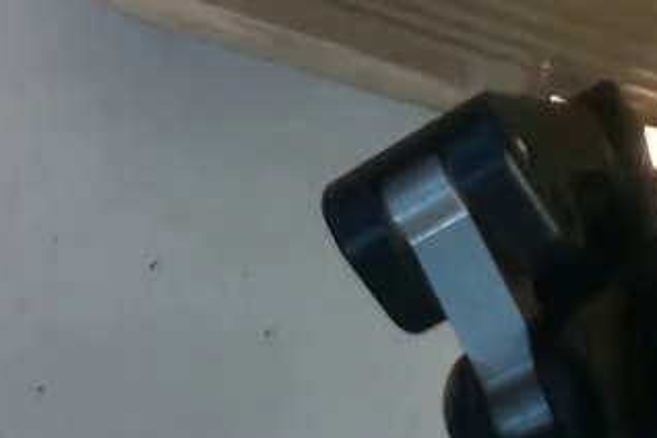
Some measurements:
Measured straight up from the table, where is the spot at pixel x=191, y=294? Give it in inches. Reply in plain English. It's 0.0 inches up.
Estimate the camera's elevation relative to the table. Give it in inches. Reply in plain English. The camera is at 17.9 inches.
